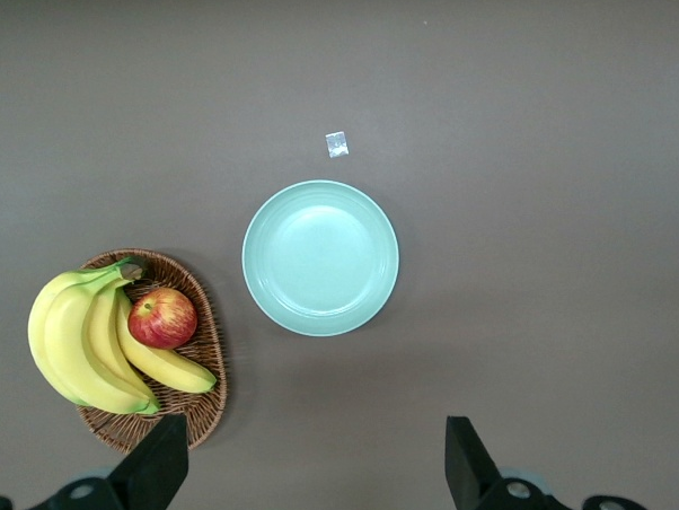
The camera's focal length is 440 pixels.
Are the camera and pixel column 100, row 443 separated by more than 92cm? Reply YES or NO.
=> NO
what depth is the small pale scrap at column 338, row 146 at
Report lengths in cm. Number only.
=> 56.3
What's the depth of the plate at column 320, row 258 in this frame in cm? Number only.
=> 56.9
